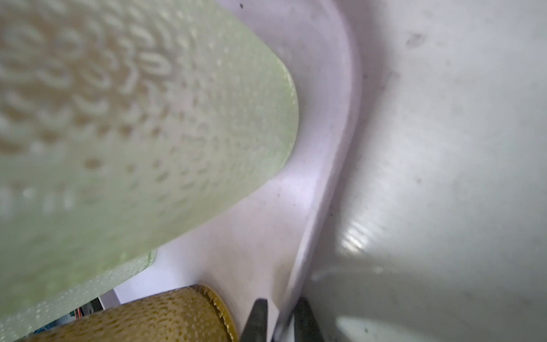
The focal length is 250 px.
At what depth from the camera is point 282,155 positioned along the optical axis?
8.2 centimetres

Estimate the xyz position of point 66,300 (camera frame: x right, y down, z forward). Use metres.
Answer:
(-0.115, 0.068, 0.142)

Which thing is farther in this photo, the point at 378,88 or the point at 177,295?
the point at 177,295

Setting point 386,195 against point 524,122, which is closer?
point 524,122

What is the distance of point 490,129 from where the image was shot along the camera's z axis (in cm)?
5.0

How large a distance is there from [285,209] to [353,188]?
28 millimetres

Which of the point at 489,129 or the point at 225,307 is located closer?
the point at 489,129

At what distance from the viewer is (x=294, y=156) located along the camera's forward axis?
0.09 metres

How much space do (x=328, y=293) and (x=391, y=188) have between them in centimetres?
4.2

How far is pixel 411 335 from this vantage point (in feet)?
0.22

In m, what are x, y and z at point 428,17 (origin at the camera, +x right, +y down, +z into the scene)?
(0.035, -0.032, 0.053)

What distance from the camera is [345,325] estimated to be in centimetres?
8.3

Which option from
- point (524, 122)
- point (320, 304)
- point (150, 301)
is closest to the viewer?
point (524, 122)

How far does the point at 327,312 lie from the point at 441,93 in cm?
7.4

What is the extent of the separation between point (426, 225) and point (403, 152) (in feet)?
0.06

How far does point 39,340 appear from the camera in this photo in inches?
3.55

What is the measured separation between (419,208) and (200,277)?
0.389ft

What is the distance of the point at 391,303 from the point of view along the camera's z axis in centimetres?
7.1

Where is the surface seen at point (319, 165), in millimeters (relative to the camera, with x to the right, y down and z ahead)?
(15, -2, 79)

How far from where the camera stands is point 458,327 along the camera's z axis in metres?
0.06

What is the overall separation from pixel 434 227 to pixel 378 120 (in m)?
0.03

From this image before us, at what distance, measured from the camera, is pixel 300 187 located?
0.283 feet

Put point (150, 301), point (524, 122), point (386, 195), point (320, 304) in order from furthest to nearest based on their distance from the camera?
point (150, 301)
point (320, 304)
point (386, 195)
point (524, 122)
